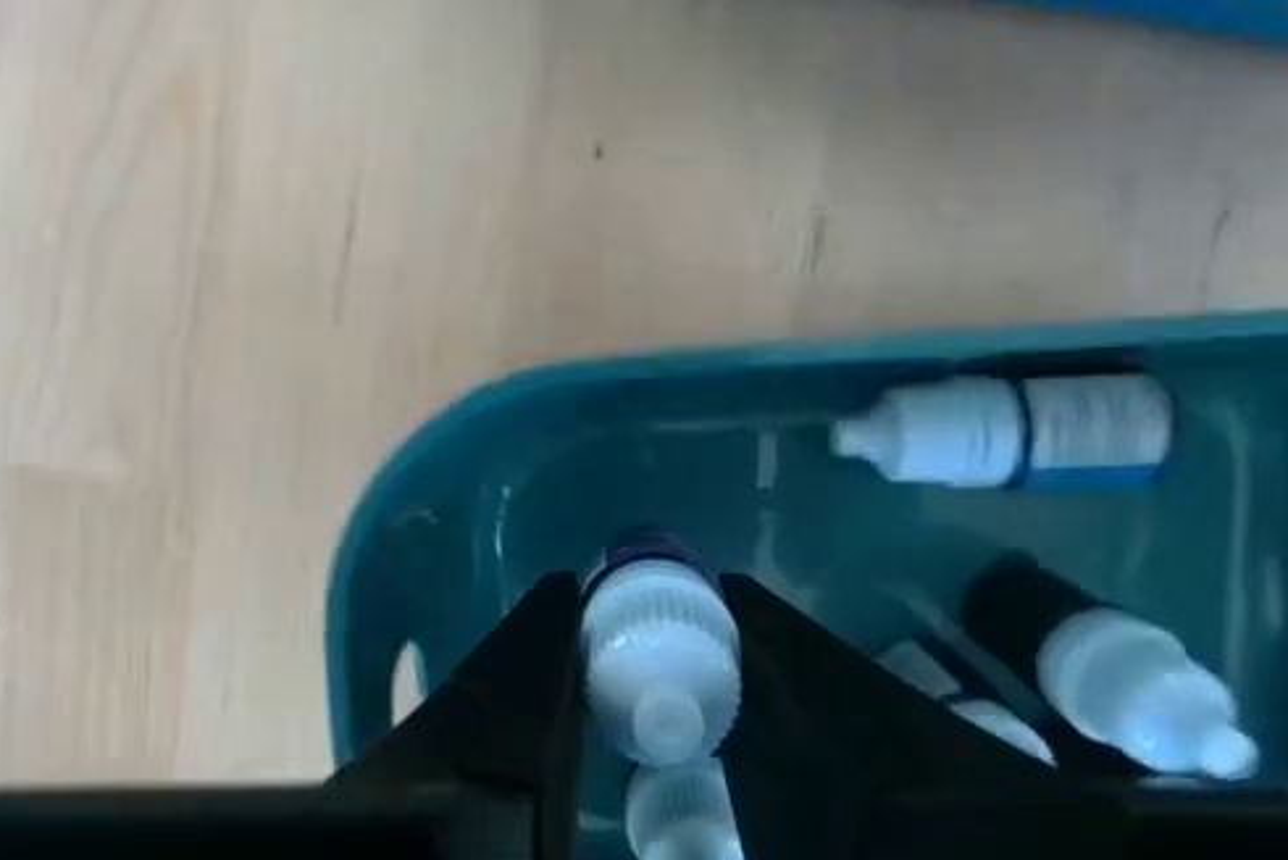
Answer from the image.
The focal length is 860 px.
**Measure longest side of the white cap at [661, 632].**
Approximately 2.1cm.

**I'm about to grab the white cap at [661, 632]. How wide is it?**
My estimate is 1.5cm.

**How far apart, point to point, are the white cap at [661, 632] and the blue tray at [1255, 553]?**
About 12.2cm, straight-line.

